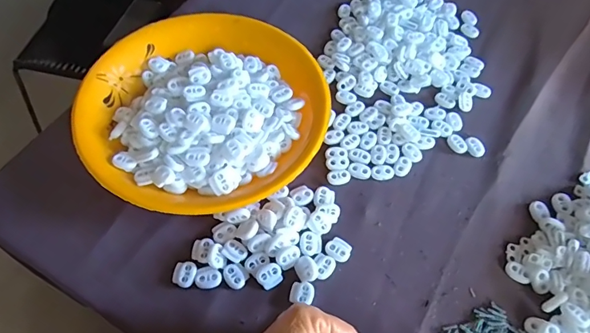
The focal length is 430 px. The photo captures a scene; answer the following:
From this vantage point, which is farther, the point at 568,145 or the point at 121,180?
the point at 568,145

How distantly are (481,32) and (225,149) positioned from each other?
14.40 inches

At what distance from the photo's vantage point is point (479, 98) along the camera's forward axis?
1.594 ft

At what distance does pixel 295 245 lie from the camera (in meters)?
0.380

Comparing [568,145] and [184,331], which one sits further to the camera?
[568,145]

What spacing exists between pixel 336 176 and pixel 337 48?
0.564ft

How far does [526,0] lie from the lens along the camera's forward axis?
22.88 inches

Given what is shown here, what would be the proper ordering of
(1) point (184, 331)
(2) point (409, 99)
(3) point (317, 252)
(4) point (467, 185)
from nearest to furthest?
(1) point (184, 331) → (3) point (317, 252) → (4) point (467, 185) → (2) point (409, 99)

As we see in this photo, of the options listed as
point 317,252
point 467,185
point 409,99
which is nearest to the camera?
point 317,252

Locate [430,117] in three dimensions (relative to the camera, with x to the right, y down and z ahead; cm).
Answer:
(14.4, -5.1, 46.6)

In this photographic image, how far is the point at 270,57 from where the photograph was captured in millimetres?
476

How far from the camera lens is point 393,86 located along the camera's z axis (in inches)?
19.22

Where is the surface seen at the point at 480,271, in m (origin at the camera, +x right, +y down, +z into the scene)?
(0.163, 0.092, 0.383)

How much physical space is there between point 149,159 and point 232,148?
7.7cm

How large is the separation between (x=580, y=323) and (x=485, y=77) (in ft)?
0.901

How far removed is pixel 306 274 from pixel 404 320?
0.290 feet

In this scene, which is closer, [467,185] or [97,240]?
[97,240]

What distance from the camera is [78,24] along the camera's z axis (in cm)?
80.8

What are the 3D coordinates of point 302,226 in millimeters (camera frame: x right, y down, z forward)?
(7, 54, 388)

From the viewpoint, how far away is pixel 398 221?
0.405 meters

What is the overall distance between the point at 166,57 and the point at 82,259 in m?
0.236

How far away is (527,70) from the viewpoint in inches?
20.03

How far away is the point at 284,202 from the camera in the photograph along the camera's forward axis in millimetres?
404
